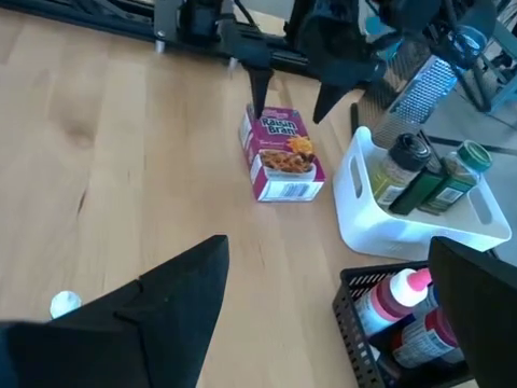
1. Is the gripper currently to the right of the jar at column 399, row 167, so that it must move left? Yes or no?
no
2. lateral offset of the white bin at column 381, row 233 from the gripper fingers, in cm? Count right as positive.
7.6
3. Is 10 cm more than the distance from the fingertips to the magenta cereal box at column 285, row 170? Yes or no?
no
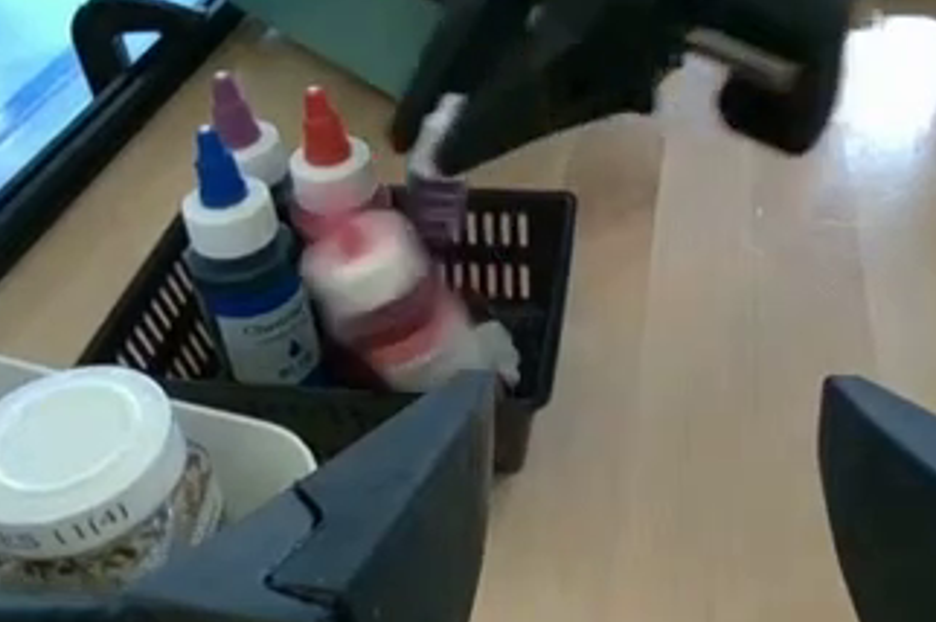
4. Is the gripper currently to the right of the black basket at column 510, row 257, so that it must move left? Yes or no?
yes
5. lateral offset of the white lid at column 71, row 454 from the gripper fingers, in cm? Positive means right.
-11.3
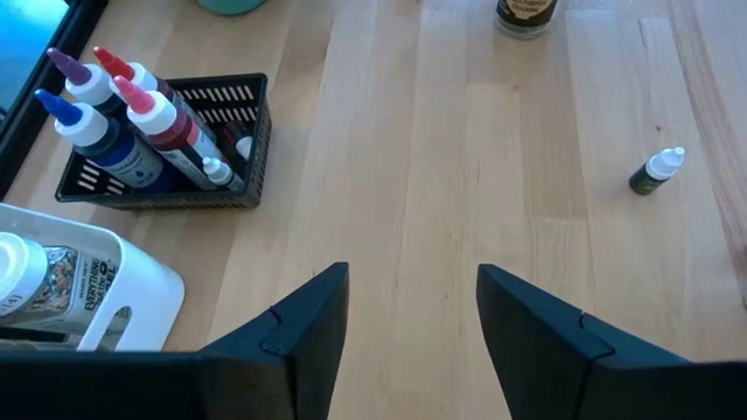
6. Is the gripper currently to the right of the white lid at column 21, row 252, so that it must move left? Yes or no?
yes
7. lateral offset of the jar at column 55, row 279 from the gripper fingers, in cm? Positive means right.
-19.1
